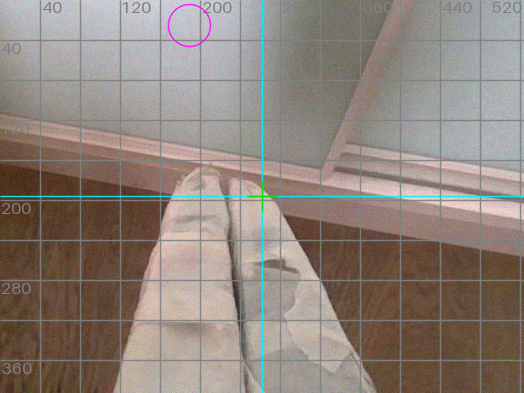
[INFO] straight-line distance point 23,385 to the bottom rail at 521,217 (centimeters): 55.6
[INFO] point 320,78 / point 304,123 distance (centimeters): 6.9
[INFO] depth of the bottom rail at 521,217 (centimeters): 73.5
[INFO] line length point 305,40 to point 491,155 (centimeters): 23.3
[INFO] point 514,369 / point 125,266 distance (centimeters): 44.0
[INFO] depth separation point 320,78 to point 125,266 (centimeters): 12.8
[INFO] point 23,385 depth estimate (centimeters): 64.5
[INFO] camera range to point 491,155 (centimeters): 66.9
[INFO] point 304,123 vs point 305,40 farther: point 304,123
